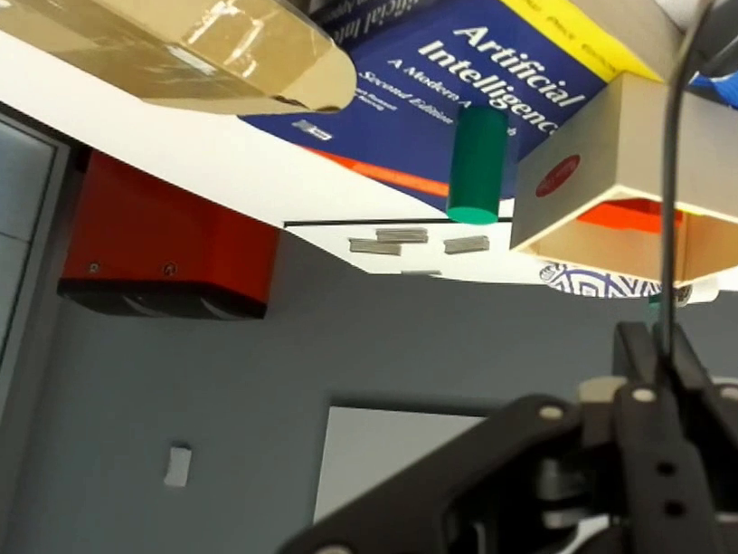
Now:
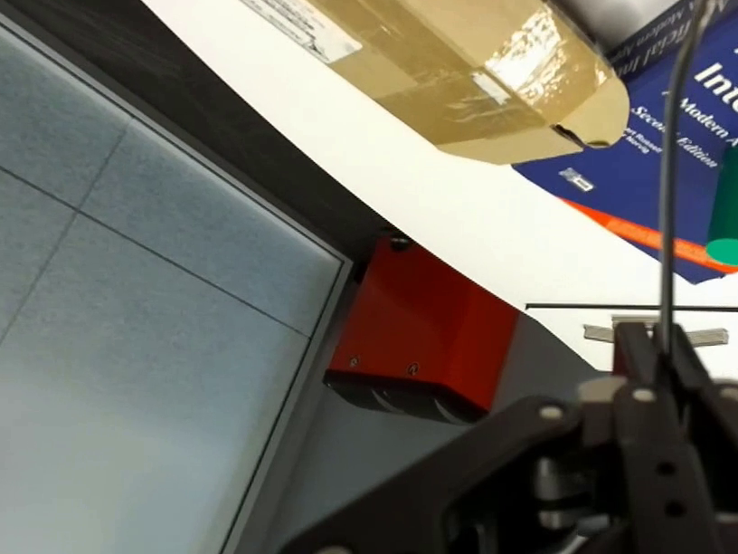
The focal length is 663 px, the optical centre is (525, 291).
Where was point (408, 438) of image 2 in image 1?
[177, 339]
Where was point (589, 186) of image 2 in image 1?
[327, 135]
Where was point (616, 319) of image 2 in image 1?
[381, 233]
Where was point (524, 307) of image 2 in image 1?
[282, 225]
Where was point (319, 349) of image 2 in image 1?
[45, 254]
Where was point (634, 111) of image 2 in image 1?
[362, 75]
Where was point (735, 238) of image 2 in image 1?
[474, 206]
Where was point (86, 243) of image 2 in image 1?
out of view
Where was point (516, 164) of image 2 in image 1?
[243, 115]
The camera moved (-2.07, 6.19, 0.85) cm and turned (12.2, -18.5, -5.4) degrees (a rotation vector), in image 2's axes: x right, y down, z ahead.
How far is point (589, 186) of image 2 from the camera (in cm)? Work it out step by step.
Match in image 1: (327, 135)
Lens distortion: small
With the camera's turn undone = (327, 135) rotated by (-12.2, 18.5, 5.4) degrees = (557, 276)
Parallax in y = 276 − 186 = 90 px
Pixels from centre = 276 − 291 = -15 px
Depth = (focal length × move down − pixels from centre × move ahead) ÷ parallax = (663 × 6.19 − (-15) × 0.85) ÷ 90 = (4103.97 − (-12.75)) ÷ 90 = 4116.72 ÷ 90 = 45.7 cm
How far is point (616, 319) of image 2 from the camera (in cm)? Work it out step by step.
Match in image 1: (381, 233)
Lens distortion: small
With the camera's turn undone = (381, 233) rotated by (-12.2, 18.5, 5.4) degrees = (597, 373)
Parallax in y = 373 − 319 = 54 px
Pixels from centre = 373 − 291 = 82 px
Depth = (focal length × move down − pixels from centre × move ahead) ÷ parallax = (663 × 6.19 − 82 × 0.85) ÷ 54 = (4103.97 − 69.7) ÷ 54 = 4034.27 ÷ 54 = 74.7 cm
